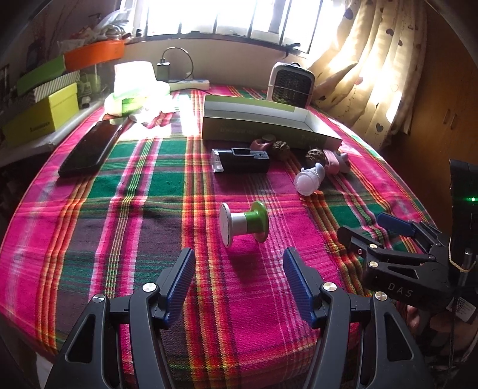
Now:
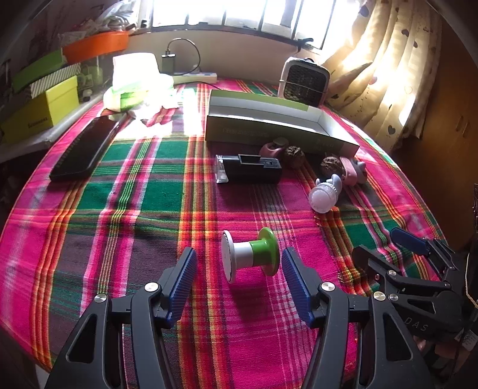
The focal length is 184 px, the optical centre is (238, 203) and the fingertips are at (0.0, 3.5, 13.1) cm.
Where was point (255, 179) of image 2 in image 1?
[247, 169]
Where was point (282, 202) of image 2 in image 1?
[271, 187]
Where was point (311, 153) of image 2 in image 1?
[297, 148]
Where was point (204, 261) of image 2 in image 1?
[205, 232]
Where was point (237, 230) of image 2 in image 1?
[232, 209]
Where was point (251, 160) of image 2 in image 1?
[243, 153]
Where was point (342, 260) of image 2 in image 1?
[327, 234]
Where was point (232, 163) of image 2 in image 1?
[226, 155]
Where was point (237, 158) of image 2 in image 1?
[230, 151]
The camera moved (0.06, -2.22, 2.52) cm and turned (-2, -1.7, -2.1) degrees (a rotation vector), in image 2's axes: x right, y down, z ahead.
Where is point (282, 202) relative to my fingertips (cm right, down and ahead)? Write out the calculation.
Match in image 1: (271, 187)
Lens distortion: small
Without the rotation = (271, 187) rotated by (2, 1.7, 2.1) degrees = (277, 182)
Disparity in y = 182 - 202 = -20 px
Pixels from centre = 182 - 203 = -21 px
Depth = (focal length × move down - pixels from centre × move ahead) / disparity = (184 × (-2.22) - (-21) × 2.52) / (-20) = (-408.48 - (-52.92)) / (-20) = -355.56 / (-20) = 17.8 cm
Right of the camera = (x - centre x) × depth / focal length = (282 - 238) × 17.8 / 184 = 4.3 cm
Down from the camera = (y - centre y) × depth / focal length = (202 - 203) × 17.8 / 184 = -0.1 cm
Offset = (right, down, depth) - fingertips = (4.3, -0.1, 17.8) - (0.0, 3.5, 13.1) = (4.3, -3.6, 4.7) cm
Would the fingertips close on that exact spot? no
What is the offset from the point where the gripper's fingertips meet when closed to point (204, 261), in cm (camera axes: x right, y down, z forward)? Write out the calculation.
Match in image 1: (205, 232)
Lens distortion: small
Without the rotation = (205, 232) rotated by (2, 1.7, 2.1) degrees = (210, 224)
Disparity in y = 224 - 261 = -37 px
Pixels from centre = 224 - 203 = 21 px
Depth = (focal length × move down - pixels from centre × move ahead) / disparity = (184 × (-2.22) - 21 × 2.52) / (-37) = (-408.48 - 52.92) / (-37) = -461.4 / (-37) = 12.5 cm
Right of the camera ≈ -2.4 cm
Down from the camera ≈ 4.1 cm
Offset = (right, down, depth) - fingertips = (-2.4, 4.1, 12.5) - (0.0, 3.5, 13.1) = (-2.4, 0.6, -0.6) cm
Would the fingertips close on that exact spot? maybe
